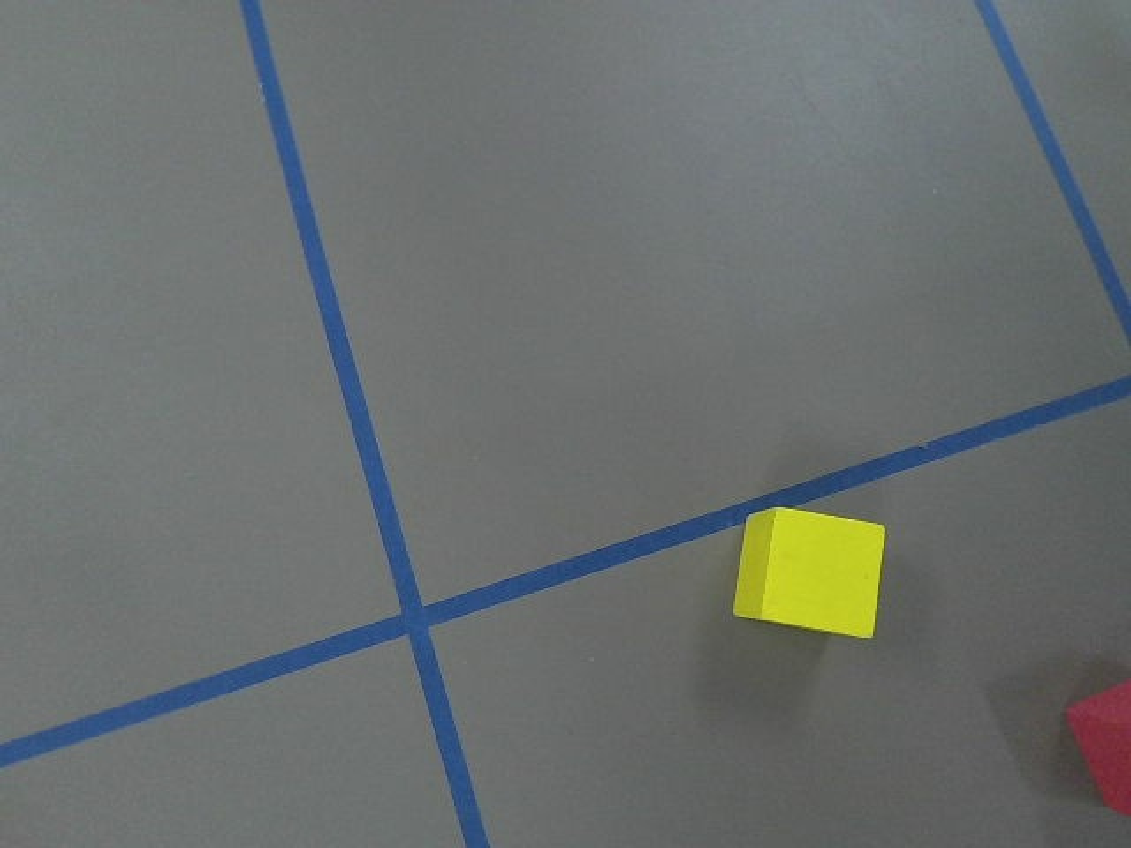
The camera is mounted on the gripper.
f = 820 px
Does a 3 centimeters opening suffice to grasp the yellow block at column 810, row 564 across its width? no
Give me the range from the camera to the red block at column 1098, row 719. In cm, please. About 36.6 centimeters.
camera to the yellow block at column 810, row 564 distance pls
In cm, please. Maybe 34.9 centimeters.
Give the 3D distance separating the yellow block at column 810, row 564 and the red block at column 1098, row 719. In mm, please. Close to 154 millimeters.
